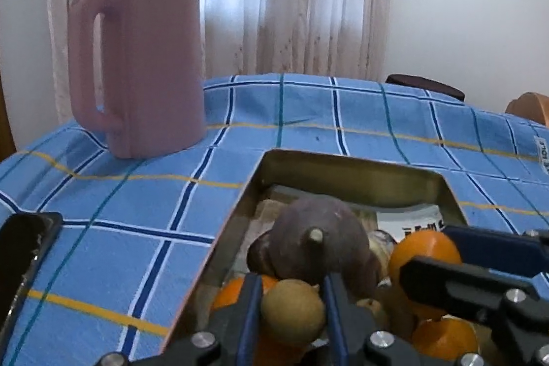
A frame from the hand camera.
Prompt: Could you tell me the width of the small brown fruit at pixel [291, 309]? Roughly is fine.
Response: 2 cm

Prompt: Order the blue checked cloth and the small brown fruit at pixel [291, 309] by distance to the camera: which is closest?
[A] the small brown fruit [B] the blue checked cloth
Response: A

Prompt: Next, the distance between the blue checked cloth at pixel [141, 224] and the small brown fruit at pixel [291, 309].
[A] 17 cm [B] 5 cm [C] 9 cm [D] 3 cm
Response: A

